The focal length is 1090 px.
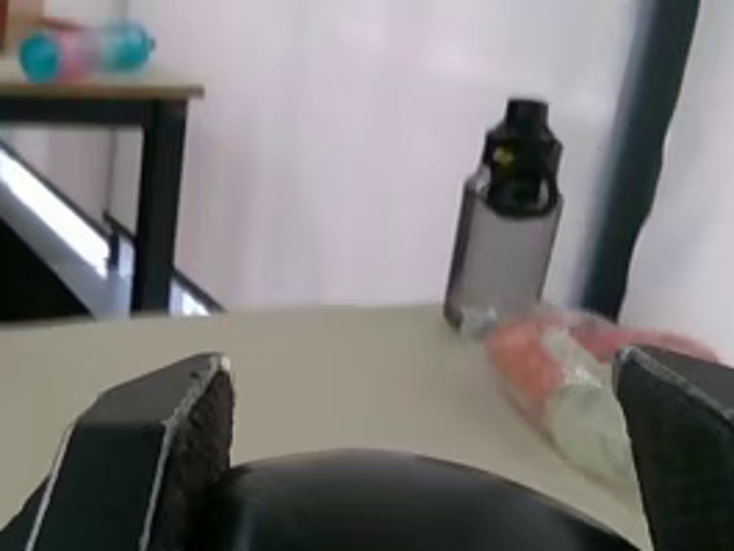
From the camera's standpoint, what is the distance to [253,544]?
0.238 feet

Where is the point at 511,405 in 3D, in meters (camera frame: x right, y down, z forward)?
(0.112, 0.103, 0.840)

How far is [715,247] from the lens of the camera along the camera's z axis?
1.07 m

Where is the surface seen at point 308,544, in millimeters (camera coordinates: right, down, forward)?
(-4, 18, 72)

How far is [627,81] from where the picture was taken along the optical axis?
1138 millimetres

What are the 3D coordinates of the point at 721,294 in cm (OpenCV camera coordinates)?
(34.7, 2.0, 106.3)

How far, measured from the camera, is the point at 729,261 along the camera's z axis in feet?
3.46

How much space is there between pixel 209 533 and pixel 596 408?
690 millimetres

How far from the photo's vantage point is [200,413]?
84 millimetres

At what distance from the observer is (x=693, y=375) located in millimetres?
86

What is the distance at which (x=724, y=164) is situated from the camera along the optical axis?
1.06 meters

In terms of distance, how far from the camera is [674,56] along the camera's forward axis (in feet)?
3.62

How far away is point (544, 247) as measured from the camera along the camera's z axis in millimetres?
955
